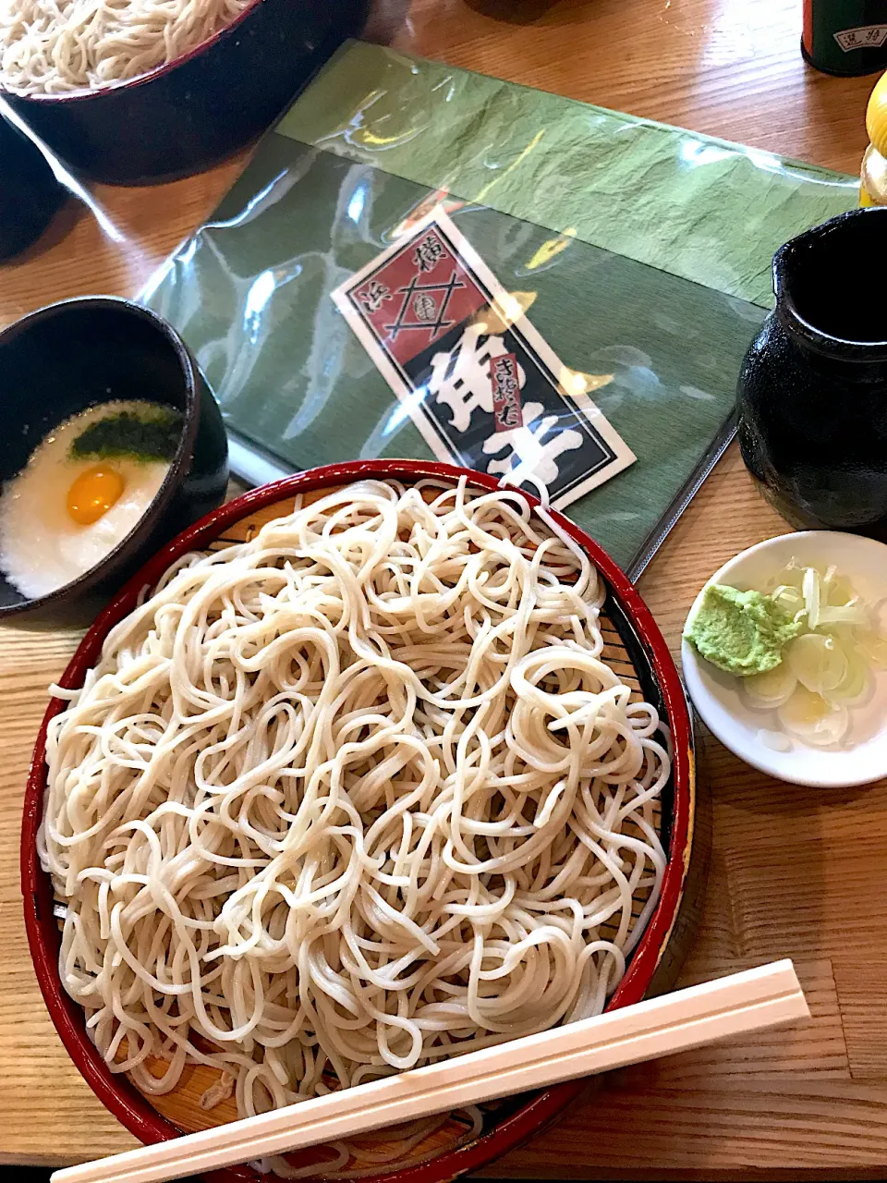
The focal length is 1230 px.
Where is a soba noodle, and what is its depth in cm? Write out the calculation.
Pixel: (353, 798)
Edge pixels: (88, 1012), (599, 604)
Span in pixels = √((599 − 88)² + (1012 − 604)²) = 654 px
Physical span ≈ 21.5 cm
Depth = focal length × physical span / span in pixels = 1230 × 21.5 / 654 = 40.4 cm
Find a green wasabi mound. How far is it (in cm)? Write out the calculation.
Pixel: (740, 630)
Edge pixels: (688, 619), (791, 639)
Span in pixels = √((791 − 688)² + (639 − 619)²) = 105 px
Physical span ≈ 3.5 cm
Depth = focal length × physical span / span in pixels = 1230 × 3.5 / 105 = 41.0 cm
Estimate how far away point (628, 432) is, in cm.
48.0
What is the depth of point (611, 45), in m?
0.577
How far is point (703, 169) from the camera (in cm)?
52.2
